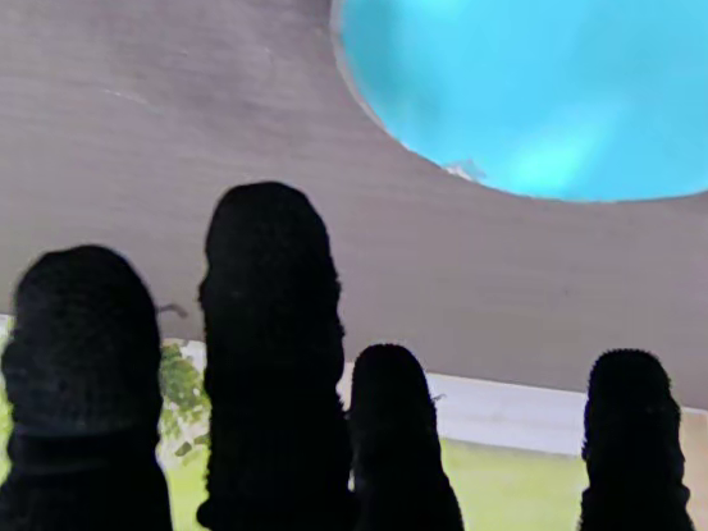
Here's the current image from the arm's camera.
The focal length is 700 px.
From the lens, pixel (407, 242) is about 23.0 centimeters away.
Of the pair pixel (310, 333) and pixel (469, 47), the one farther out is pixel (469, 47).
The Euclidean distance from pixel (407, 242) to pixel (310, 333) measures 14.2 centimeters.
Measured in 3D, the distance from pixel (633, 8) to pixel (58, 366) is 9.6 centimeters.
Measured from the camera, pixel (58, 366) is 9.4 centimeters away.
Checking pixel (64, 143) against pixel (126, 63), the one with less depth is pixel (126, 63).
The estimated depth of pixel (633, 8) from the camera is 10.3 centimeters.
